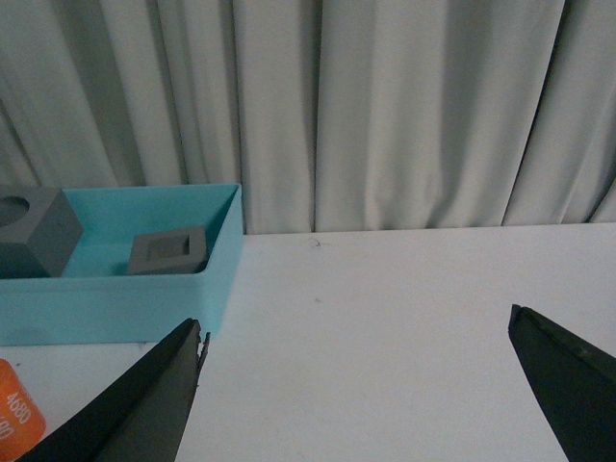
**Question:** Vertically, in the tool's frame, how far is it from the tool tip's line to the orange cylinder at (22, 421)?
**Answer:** down by 235 millimetres

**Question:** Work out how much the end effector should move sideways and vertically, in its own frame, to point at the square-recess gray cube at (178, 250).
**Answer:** left by 172 millimetres, down by 187 millimetres

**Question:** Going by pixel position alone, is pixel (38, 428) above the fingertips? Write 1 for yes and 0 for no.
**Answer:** 0

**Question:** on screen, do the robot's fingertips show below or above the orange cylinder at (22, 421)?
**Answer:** above

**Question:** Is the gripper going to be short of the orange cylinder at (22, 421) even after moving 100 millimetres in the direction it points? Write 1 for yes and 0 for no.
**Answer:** 1

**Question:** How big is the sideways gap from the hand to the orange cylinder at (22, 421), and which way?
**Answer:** left by 256 millimetres

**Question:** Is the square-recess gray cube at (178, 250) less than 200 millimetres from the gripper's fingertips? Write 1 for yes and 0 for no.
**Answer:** 0

